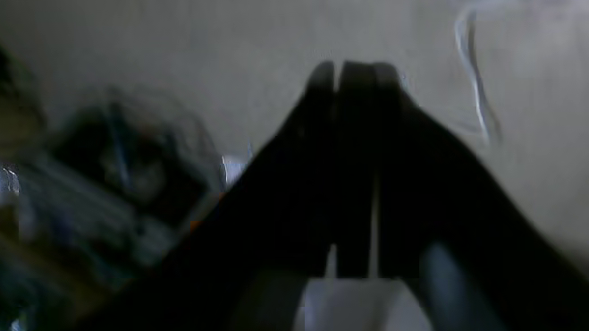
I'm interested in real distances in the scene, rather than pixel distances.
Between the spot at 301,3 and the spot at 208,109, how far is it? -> I get 0.56 m.
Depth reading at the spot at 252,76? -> Looks like 1.12 m.
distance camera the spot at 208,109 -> About 1.35 m.
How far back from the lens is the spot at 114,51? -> Maybe 1.36 m.
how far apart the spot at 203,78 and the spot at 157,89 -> About 0.22 m apart.
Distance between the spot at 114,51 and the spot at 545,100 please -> Somewhere around 1.09 m.
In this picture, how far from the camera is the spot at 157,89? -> I'd say 1.40 m.
